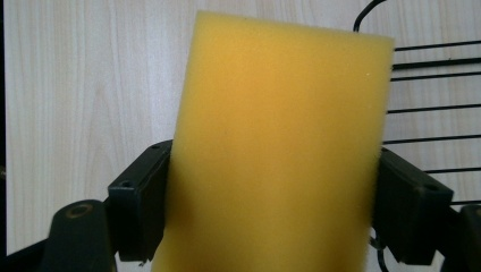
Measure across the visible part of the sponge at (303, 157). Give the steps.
Physical span ≈ 6.6 cm
Edge pixels: (174, 140), (376, 168)
Span in the image = √((376 - 174)² + (168 - 140)²) = 204 px
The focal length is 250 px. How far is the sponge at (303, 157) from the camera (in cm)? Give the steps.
Distance = focal length · physical span / span in the image = 250 · 6.6 / 204 = 8.1 cm
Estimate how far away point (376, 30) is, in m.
0.18
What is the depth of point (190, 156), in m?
0.08
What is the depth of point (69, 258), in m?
0.05
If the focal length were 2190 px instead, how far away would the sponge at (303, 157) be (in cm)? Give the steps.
Distance = focal length · physical span / span in the image = 2190 · 6.6 / 204 = 70.9 cm
